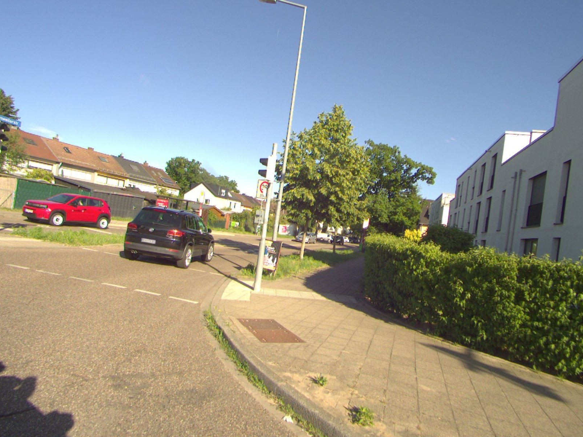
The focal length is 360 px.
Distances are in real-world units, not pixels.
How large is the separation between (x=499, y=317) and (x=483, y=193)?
24332 millimetres

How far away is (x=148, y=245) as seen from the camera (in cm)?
974

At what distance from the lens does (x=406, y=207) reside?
4847 cm

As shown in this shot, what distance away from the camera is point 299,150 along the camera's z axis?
15948 millimetres

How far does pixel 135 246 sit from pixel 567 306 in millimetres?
9237

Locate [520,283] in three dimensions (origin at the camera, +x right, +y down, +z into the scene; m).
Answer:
(3.21, 0.88, 4.98)

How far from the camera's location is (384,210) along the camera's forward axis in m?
47.3

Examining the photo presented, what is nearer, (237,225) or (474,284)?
(474,284)

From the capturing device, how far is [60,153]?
154ft

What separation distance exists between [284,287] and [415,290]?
3936mm

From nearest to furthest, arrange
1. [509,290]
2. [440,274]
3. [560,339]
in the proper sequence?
[560,339]
[509,290]
[440,274]

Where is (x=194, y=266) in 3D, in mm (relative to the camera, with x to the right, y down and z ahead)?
(-3122, 1492, 11568)

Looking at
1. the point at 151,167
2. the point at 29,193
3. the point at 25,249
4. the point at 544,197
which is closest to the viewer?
the point at 25,249

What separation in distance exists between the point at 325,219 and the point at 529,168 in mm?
10478

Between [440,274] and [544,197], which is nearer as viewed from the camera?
[440,274]

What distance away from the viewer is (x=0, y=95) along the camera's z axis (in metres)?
59.1

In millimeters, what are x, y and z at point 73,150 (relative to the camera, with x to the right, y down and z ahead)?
(-30001, -9021, 50153)

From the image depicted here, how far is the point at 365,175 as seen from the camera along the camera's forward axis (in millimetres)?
17109

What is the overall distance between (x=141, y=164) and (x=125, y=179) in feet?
26.5

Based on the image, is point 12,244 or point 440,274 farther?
point 12,244

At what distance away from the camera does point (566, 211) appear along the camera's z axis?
43.2 feet

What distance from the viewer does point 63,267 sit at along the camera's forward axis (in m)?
7.87

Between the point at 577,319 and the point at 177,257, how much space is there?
870 cm
